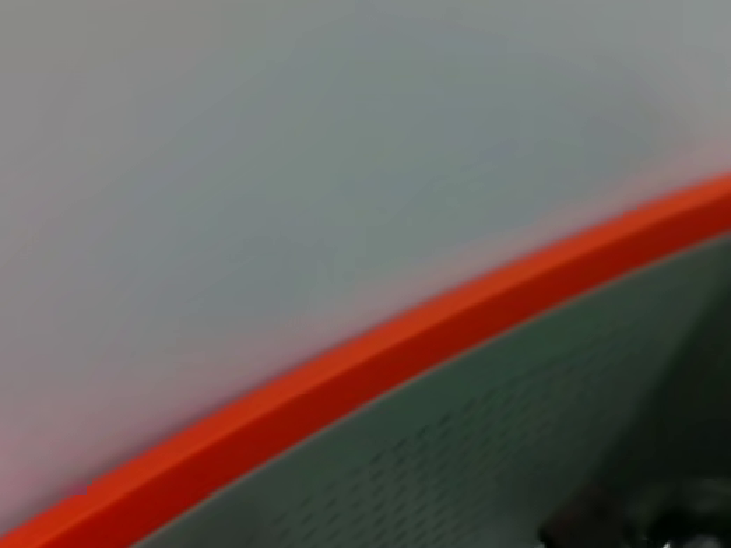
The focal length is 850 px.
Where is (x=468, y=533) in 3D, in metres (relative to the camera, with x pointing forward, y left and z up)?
(0.366, -0.044, -0.112)

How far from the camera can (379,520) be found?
0.313 metres

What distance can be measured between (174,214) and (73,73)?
4.3 centimetres

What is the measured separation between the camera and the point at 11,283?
7.85 inches

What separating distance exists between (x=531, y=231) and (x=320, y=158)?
95mm

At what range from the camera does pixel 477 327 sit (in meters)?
0.279

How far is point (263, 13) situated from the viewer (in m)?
0.195

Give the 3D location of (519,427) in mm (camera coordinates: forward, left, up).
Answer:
(335, -60, -60)

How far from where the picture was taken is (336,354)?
255 millimetres

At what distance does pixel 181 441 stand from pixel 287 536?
67mm

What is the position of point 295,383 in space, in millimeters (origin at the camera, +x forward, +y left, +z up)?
(247, 20, -32)

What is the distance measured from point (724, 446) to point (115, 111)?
32.9 cm

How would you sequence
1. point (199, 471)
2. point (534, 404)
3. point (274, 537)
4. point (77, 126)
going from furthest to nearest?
point (534, 404), point (274, 537), point (199, 471), point (77, 126)

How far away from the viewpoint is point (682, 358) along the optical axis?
1.225 feet

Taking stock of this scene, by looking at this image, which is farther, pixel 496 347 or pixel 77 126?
pixel 496 347

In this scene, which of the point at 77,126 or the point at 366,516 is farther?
the point at 366,516

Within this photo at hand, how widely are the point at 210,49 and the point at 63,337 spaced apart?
0.081 m

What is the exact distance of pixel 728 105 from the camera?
0.312 m

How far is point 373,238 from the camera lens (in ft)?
0.826

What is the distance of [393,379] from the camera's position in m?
0.268

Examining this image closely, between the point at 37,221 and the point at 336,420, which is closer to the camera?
the point at 37,221

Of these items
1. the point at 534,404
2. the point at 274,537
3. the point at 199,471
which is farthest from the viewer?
the point at 534,404

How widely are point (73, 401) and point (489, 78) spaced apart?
145 millimetres
